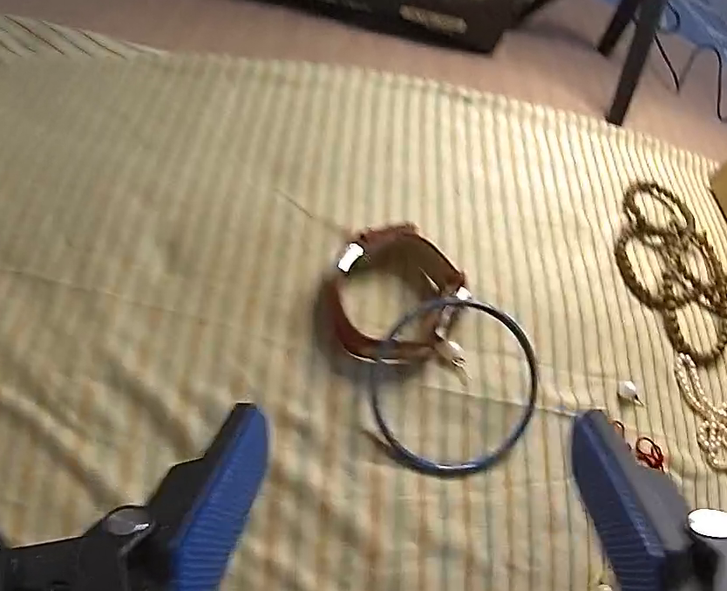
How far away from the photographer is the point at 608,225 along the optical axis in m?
0.30

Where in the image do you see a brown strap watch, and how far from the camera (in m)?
(387, 285), 0.237 m

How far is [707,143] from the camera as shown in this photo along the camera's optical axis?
1.331 feet

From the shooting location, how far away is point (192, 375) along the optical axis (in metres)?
0.19

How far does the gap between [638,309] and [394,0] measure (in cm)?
25.0

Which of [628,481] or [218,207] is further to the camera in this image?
[218,207]

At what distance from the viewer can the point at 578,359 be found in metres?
0.24

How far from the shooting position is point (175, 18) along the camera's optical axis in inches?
11.49

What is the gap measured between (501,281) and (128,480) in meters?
0.19

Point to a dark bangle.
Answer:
(452,390)

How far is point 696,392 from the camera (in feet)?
0.83

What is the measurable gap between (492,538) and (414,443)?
5.0 centimetres

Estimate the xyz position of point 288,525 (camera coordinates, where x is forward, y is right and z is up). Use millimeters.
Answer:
(178, -28, -82)

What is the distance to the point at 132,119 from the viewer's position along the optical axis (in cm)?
24.3

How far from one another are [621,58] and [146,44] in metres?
0.42

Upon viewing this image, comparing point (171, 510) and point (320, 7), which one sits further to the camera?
point (320, 7)

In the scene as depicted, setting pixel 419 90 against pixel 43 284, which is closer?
pixel 43 284

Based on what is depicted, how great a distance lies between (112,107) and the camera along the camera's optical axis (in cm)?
24.2

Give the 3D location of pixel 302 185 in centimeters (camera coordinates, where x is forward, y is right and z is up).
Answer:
(25.3, -3.0, 5.2)
